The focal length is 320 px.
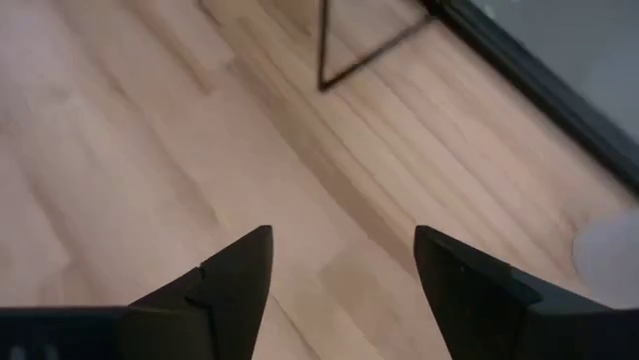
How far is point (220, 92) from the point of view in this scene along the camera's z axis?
1.288 ft

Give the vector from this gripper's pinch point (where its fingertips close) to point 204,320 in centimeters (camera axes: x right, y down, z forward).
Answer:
(-3.0, 0.5, -5.4)

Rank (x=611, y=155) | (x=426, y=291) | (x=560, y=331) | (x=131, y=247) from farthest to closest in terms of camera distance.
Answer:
(x=611, y=155) → (x=131, y=247) → (x=426, y=291) → (x=560, y=331)

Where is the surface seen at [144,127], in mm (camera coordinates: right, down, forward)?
(-200, -63, 374)

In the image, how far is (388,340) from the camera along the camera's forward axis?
0.316m

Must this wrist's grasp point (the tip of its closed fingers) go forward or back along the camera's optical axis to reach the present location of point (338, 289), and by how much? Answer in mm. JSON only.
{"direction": "forward", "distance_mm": 219}

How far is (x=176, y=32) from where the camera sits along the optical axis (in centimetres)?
41.7

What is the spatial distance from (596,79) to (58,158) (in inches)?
25.99

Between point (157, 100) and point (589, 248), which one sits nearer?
point (589, 248)

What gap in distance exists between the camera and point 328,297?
326 mm

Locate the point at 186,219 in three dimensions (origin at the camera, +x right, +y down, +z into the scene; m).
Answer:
(-0.139, 0.040, 0.343)

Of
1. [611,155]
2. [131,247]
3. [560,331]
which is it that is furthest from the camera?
[611,155]

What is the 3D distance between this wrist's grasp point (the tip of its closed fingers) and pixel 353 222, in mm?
245

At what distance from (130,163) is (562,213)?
49.0 centimetres

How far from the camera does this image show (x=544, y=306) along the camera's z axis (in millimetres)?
58

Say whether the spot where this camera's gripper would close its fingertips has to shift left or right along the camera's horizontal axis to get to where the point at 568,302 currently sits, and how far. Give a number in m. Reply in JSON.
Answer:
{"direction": "right", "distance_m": 0.036}

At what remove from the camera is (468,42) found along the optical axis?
16.84 inches

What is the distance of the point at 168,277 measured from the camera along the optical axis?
324mm

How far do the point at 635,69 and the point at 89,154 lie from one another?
0.687 meters

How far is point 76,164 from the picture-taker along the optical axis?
0.356 meters

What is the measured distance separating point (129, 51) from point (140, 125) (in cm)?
10.8

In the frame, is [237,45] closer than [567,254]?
No

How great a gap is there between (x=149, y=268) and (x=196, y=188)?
93mm

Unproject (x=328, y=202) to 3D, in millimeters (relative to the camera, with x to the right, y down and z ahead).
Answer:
(13, 22, 357)

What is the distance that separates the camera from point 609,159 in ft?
1.238

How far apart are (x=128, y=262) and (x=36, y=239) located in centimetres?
9.9
